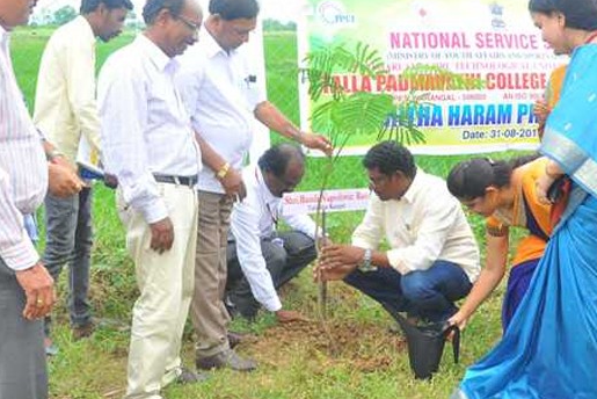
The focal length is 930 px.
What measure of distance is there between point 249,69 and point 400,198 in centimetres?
112

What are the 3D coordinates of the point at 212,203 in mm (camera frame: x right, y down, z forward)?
(-426, 20, 4630)

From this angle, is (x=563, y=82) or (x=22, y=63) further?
(x=22, y=63)

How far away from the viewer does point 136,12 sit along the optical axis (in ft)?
19.7

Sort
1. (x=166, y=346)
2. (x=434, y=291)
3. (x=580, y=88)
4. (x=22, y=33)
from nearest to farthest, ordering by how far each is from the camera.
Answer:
(x=580, y=88) < (x=166, y=346) < (x=434, y=291) < (x=22, y=33)

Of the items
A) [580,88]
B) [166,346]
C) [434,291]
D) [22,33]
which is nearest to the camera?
[580,88]

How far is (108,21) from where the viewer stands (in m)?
5.09

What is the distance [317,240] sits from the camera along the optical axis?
16.9 feet

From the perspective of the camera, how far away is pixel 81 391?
4426mm

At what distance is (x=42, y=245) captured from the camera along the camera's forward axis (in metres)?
6.11

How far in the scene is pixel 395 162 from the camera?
4847 millimetres

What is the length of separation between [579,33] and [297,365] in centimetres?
217

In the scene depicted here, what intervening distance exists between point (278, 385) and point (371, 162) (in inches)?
48.9

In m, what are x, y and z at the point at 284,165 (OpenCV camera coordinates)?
(-0.08, -0.20, 5.38)

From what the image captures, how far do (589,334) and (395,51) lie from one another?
378cm

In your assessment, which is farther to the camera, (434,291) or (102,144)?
(434,291)

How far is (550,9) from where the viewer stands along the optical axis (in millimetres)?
3556

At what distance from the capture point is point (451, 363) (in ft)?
15.3

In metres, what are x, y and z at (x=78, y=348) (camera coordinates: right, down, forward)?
(-1.16, 0.78, 4.95)

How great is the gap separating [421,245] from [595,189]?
166cm

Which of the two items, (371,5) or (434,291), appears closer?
(434,291)

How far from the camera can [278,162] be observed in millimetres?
5387

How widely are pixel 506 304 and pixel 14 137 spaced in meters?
2.49
